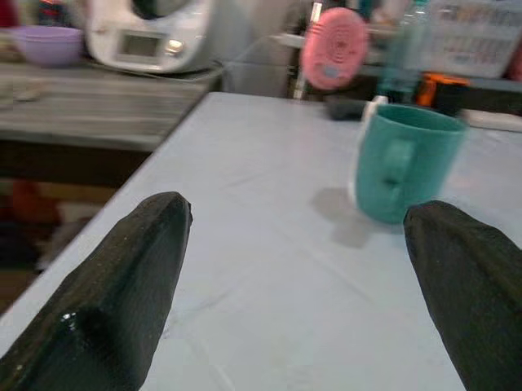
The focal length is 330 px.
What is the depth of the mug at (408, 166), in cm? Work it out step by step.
Real size ~ 7.4 cm
Edge pixels: (358, 152), (446, 178)
Size in pixels = sqrt((446 - 358)**2 + (178 - 152)**2) = 92 px
Distance = focal length * real size / size in pixels = 330 * 7.4 / 92 = 26.5 cm
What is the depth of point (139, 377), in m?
0.07
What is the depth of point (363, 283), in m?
0.23
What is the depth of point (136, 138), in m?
0.45
